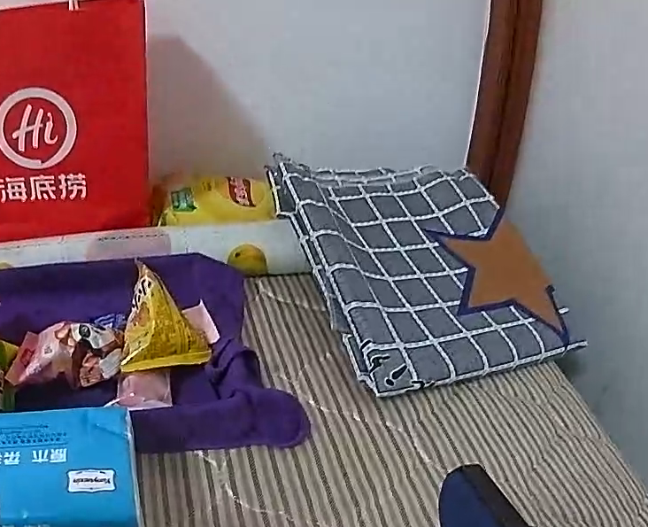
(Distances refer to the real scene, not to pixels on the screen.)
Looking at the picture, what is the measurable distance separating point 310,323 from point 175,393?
0.162 metres

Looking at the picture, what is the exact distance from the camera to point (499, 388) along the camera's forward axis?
47.7 centimetres

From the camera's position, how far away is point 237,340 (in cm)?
42.0

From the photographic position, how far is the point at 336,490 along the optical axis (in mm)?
355

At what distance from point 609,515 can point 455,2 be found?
0.622 m

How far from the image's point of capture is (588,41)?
0.570 meters

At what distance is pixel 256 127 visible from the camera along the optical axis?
2.205ft

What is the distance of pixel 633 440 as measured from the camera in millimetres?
532

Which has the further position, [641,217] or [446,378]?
[641,217]

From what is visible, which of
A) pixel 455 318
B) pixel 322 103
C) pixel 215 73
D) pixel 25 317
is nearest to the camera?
pixel 25 317

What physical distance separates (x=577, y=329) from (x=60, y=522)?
2.004 ft

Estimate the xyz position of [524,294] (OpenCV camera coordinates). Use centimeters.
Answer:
(21.5, 2.9, 55.3)

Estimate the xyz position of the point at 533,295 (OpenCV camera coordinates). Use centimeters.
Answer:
(22.6, 2.9, 55.4)

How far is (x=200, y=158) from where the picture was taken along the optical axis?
669mm

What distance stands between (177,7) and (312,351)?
0.415 metres

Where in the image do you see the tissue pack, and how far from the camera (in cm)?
[16, 466], 25.4 cm

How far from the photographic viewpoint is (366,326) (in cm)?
45.4

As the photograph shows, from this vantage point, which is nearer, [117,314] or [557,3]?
[117,314]
